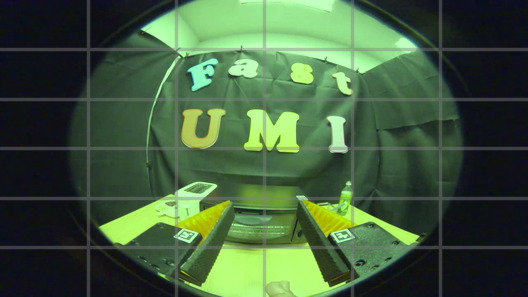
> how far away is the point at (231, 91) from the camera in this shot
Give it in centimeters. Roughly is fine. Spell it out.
Eighty-three centimetres.
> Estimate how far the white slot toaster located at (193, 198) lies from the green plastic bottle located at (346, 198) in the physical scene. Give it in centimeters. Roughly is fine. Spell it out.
Sixty-two centimetres.
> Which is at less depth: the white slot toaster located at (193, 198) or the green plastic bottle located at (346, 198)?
The white slot toaster.
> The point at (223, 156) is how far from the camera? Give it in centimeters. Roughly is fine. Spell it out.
Seventy-eight centimetres.
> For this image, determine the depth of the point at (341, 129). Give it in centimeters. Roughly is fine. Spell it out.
Eighty-four centimetres.
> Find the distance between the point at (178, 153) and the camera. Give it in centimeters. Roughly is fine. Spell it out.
Seventy-four centimetres.
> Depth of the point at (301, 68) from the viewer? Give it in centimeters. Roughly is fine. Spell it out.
Ninety-one centimetres.
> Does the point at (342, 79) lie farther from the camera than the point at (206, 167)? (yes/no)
Yes.
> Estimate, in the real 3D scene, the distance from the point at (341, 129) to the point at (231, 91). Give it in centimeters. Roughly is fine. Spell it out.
Eighty-three centimetres.
